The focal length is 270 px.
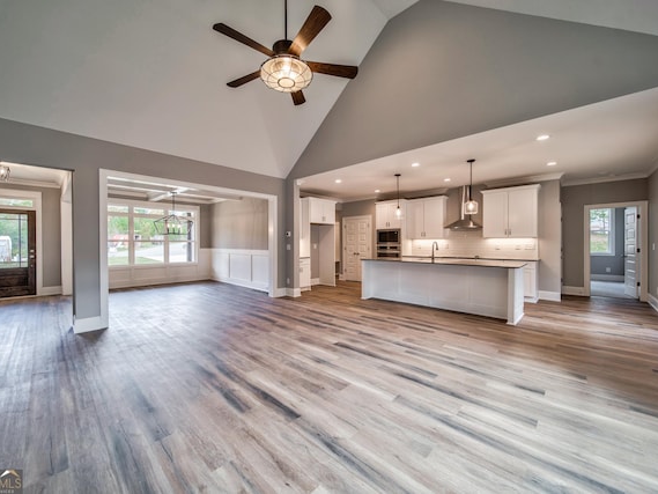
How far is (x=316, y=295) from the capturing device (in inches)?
266

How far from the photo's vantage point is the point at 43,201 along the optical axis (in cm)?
653

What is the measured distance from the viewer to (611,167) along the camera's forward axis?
5.65m

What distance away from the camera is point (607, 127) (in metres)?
3.66

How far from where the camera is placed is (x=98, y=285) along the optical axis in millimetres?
4022

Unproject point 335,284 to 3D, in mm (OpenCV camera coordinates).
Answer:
(185, 1141, 8514)

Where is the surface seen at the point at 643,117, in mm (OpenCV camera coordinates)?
(3678, -1522, 3371)

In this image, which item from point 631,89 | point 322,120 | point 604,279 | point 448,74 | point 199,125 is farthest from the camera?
point 604,279

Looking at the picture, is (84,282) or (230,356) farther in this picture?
(84,282)

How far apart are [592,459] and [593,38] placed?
370 centimetres

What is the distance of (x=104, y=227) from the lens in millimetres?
4063

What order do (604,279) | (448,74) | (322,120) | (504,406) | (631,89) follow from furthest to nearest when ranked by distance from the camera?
1. (604,279)
2. (322,120)
3. (448,74)
4. (631,89)
5. (504,406)

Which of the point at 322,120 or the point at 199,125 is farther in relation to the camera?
the point at 322,120

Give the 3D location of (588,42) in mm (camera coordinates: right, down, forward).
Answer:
(2607, -2071, 2881)

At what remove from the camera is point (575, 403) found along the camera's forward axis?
2.29 m

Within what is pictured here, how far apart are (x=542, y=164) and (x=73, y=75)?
7575 mm

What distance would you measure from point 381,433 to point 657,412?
85.6 inches

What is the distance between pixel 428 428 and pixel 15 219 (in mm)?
9361

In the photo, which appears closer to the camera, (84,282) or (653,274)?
(84,282)

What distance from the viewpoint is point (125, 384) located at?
2454 mm

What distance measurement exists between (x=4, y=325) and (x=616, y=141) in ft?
31.9

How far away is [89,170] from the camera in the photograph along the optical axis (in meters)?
3.92

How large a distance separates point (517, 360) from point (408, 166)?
11.9 ft
